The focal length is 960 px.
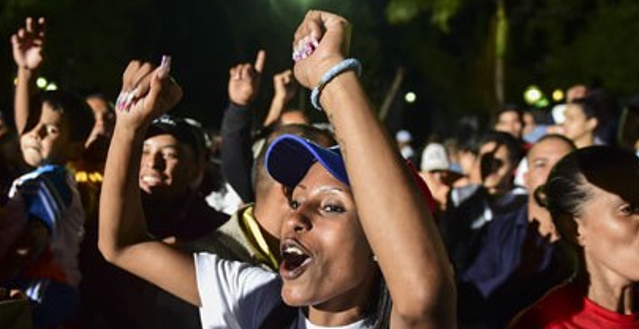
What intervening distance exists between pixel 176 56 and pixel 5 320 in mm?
30956

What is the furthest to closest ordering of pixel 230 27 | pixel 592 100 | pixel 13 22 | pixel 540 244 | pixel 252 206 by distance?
pixel 230 27 > pixel 13 22 > pixel 592 100 > pixel 540 244 > pixel 252 206

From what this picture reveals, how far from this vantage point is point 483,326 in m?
4.78

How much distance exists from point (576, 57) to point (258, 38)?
35.9 ft

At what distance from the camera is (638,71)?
27.3m

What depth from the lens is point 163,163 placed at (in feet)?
16.1

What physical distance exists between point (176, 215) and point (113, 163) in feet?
6.67

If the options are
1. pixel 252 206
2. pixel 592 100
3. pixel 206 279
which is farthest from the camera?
pixel 592 100

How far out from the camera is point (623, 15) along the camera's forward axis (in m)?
27.8

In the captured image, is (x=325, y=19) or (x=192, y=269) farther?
(x=192, y=269)

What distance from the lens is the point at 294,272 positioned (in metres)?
2.49

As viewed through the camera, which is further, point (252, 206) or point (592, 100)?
point (592, 100)

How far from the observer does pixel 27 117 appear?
5022 mm

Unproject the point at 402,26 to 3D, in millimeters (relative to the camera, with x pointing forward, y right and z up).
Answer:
(40442, 3457, 5788)

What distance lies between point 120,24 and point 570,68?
558 inches

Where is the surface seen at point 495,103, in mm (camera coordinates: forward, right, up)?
(33230, 6019, 2079)

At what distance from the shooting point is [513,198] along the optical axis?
5541mm

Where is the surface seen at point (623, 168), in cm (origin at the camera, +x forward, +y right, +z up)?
(319, 99, -1)

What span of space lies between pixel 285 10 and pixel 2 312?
3207 cm

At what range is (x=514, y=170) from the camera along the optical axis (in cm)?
745

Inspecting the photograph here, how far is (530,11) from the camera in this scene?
3439 centimetres

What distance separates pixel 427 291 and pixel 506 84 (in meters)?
32.4

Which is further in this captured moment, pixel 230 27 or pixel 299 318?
pixel 230 27
